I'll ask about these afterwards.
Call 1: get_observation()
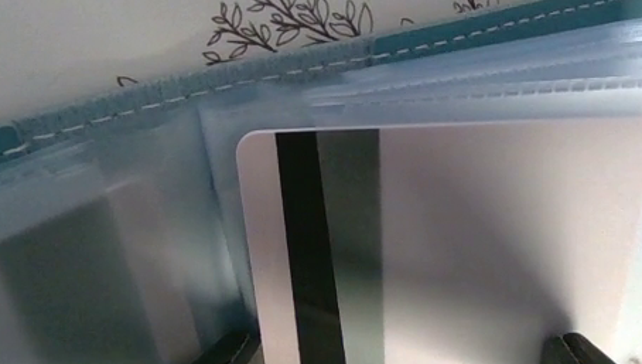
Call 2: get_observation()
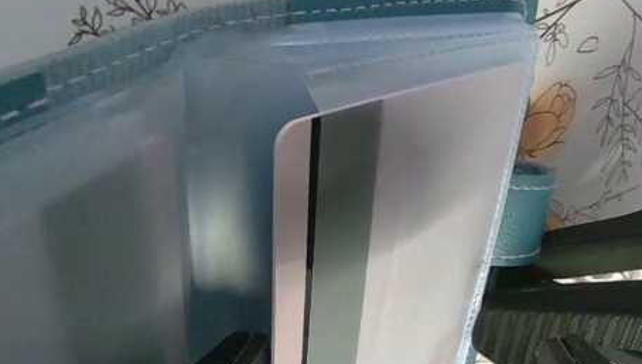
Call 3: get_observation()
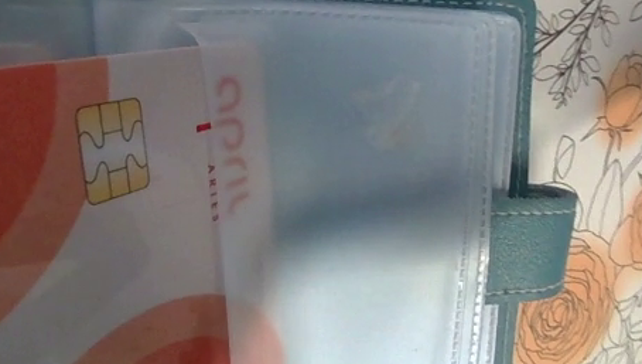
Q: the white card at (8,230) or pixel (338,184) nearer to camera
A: the white card at (8,230)
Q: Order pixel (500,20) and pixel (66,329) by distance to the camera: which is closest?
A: pixel (66,329)
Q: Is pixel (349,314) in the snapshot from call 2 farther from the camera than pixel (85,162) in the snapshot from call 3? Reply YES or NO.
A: YES
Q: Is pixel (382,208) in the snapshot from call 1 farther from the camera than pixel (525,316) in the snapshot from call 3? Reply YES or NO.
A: NO
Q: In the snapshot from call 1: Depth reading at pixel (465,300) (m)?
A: 0.090 meters
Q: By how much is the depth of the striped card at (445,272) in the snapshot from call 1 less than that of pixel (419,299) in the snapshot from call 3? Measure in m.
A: 0.022 meters
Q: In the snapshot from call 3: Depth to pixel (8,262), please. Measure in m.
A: 0.075 meters
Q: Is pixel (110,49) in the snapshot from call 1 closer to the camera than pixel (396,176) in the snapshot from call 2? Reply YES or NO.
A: YES
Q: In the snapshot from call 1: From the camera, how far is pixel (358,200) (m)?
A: 0.082 meters
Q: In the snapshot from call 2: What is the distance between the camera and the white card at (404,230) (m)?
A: 0.103 meters
